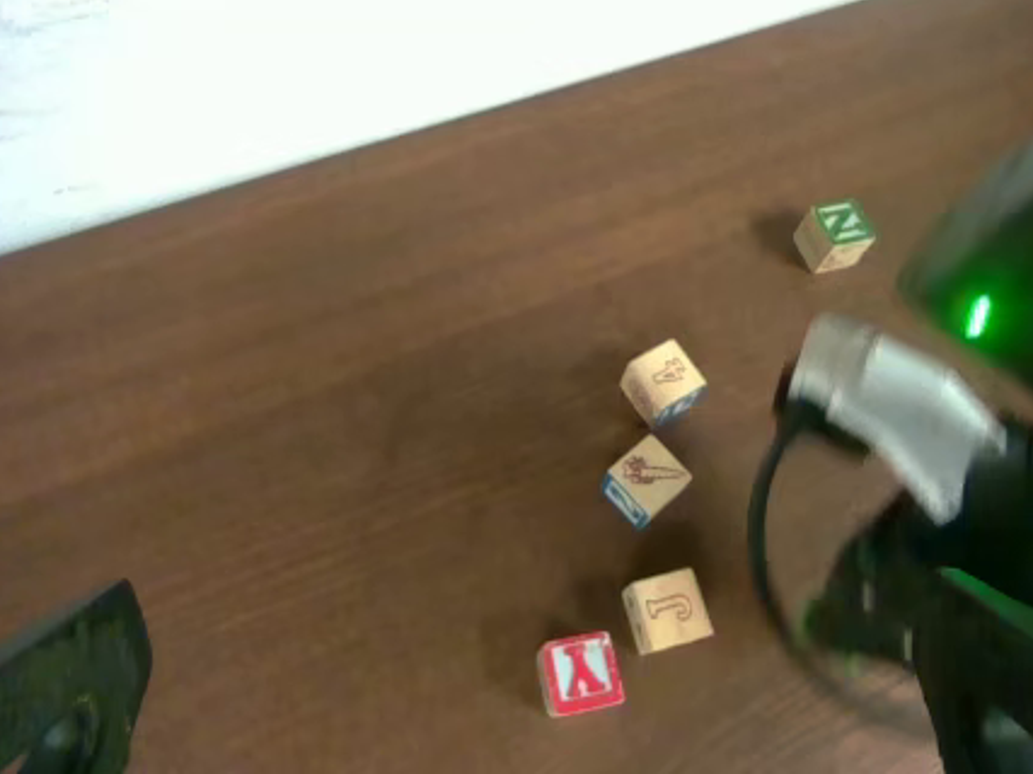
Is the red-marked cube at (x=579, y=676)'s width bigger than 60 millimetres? No
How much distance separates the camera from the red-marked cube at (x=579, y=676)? 33.8 centimetres.
